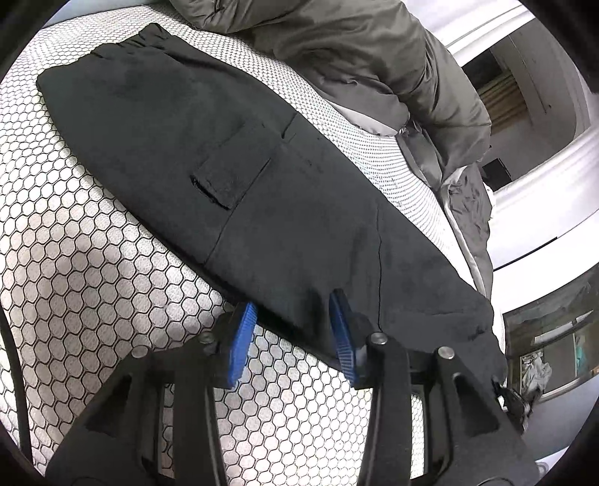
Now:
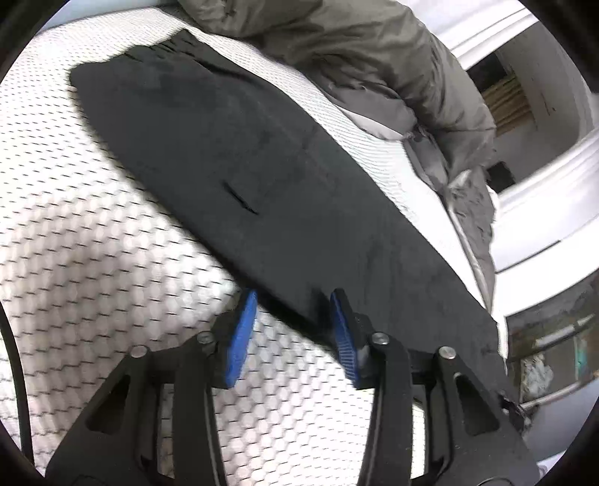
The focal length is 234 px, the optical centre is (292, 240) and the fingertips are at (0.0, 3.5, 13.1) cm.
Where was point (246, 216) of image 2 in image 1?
[217, 212]
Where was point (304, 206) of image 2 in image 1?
[286, 197]
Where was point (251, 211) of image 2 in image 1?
[221, 206]
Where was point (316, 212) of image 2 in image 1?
[299, 203]
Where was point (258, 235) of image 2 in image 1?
[234, 232]
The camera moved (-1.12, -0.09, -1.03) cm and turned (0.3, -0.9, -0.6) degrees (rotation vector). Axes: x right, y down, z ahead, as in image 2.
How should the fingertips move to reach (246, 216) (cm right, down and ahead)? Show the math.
Match in image 1: (217, 212)
Lens distortion: small
Corrected for the turn = (217, 212) rotated by (-0.3, 0.9, 0.6) degrees = (221, 213)
Disparity in x = 221 - 246 = -25 px
Pixels from centre = 221 - 292 = -71 px
Depth = (focal length × move right - pixels from centre × move ahead) / disparity = (234 × (-1.12) - (-71) × (-1.03)) / (-25) = (-262.08 - 73.13) / (-25) = -335.21 / (-25) = 13.4 cm
Right of the camera = (x - centre x) × depth / focal length = (246 - 292) × 13.4 / 234 = -2.6 cm
Down from the camera = (y - centre y) × depth / focal length = (216 - 240) × 13.4 / 234 = -1.4 cm
From the fingertips = (right, down, depth) - fingertips = (-2.6, -1.4, 13.4) - (0.0, 3.5, 13.1) = (-2.6, -4.9, 0.3) cm
Would closing now pinch that exact spot? no
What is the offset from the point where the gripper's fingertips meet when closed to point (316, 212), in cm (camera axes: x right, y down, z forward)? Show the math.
Match in image 1: (299, 203)
Lens distortion: small
Corrected for the turn = (299, 203) rotated by (-0.3, 0.9, 0.6) degrees = (303, 204)
Disparity in x = 303 - 316 = -13 px
Pixels from centre = 303 - 292 = 11 px
Depth = (focal length × move right - pixels from centre × move ahead) / disparity = (234 × (-1.12) - 11 × (-1.03)) / (-13) = (-262.08 - (-11.33)) / (-13) = -250.75 / (-13) = 19.3 cm
Right of the camera = (x - centre x) × depth / focal length = (316 - 292) × 19.3 / 234 = 2.0 cm
Down from the camera = (y - centre y) × depth / focal length = (212 - 240) × 19.3 / 234 = -2.3 cm
From the fingertips = (right, down, depth) - fingertips = (2.0, -2.3, 19.3) - (0.0, 3.5, 13.1) = (2.0, -5.8, 6.2) cm
Would closing now pinch that exact spot? no
